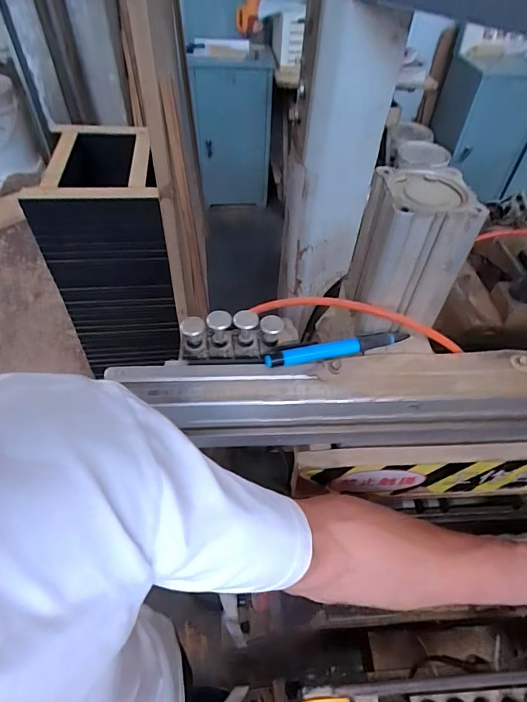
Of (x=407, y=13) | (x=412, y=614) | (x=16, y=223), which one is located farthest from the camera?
(x=16, y=223)

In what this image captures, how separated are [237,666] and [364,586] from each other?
115.6cm

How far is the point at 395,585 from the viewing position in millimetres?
371

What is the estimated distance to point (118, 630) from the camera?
23.1 centimetres

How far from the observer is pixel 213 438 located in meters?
0.378

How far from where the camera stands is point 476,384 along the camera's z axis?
0.347m

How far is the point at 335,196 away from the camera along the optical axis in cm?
84.3

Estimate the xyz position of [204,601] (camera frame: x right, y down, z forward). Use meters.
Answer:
(-0.193, 0.821, 1.386)

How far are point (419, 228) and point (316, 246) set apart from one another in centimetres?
67.9

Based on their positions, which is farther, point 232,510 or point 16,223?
point 16,223

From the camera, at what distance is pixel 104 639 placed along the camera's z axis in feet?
0.718

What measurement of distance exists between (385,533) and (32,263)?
4.851ft

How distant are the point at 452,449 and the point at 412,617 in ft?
2.257

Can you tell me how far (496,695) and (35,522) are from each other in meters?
0.612

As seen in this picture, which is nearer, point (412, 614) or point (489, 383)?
point (489, 383)

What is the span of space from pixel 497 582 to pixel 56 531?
0.415m

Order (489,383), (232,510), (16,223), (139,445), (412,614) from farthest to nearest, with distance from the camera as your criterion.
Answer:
(16,223) → (412,614) → (489,383) → (232,510) → (139,445)

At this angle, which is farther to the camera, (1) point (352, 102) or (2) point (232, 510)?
(1) point (352, 102)

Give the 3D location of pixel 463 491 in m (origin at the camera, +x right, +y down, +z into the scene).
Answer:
(0.240, 0.169, 0.505)

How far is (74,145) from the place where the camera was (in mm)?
788

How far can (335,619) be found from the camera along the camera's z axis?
89.4 cm

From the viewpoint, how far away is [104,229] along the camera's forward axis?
63.4cm

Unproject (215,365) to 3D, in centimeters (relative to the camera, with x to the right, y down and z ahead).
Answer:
(-4.0, 1.2, 34.6)
